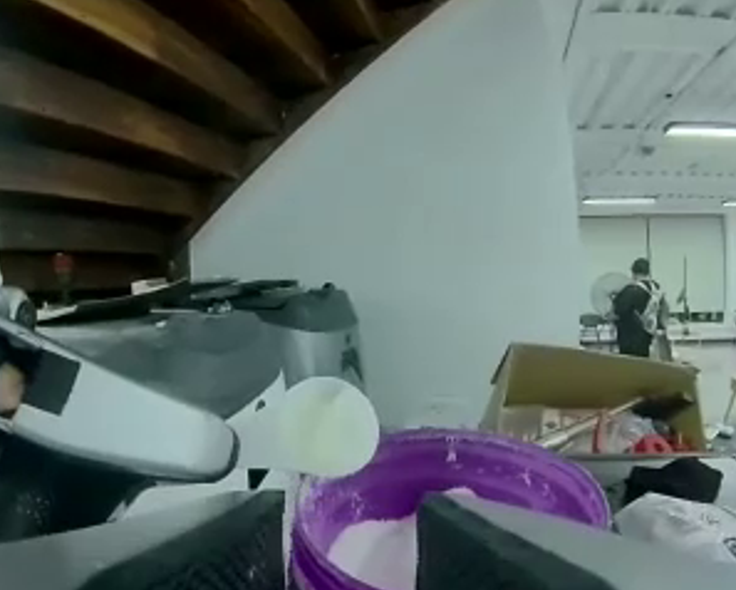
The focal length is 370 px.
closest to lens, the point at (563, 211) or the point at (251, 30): the point at (251, 30)
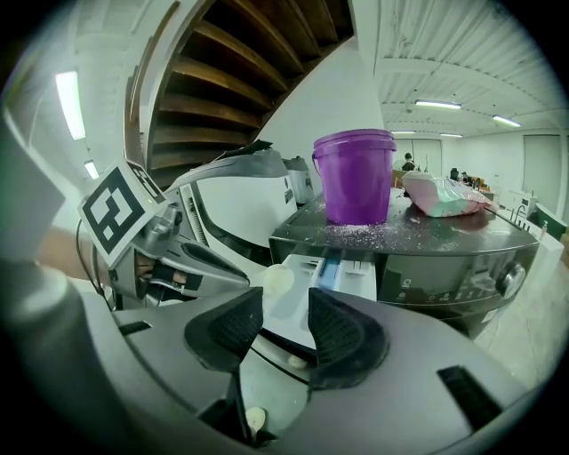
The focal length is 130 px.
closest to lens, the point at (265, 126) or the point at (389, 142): the point at (389, 142)
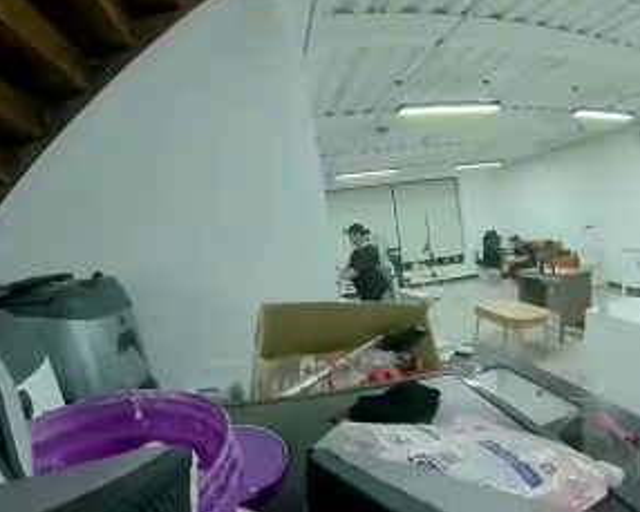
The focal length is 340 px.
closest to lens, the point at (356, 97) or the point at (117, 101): the point at (117, 101)
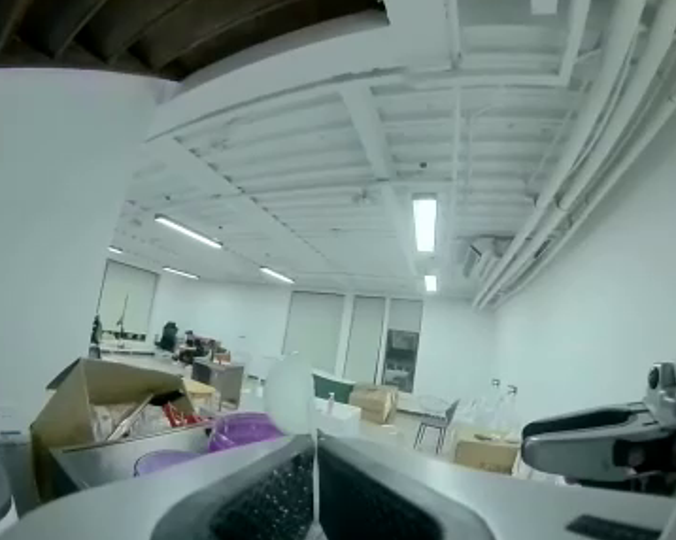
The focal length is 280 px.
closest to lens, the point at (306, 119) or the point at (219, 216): the point at (306, 119)
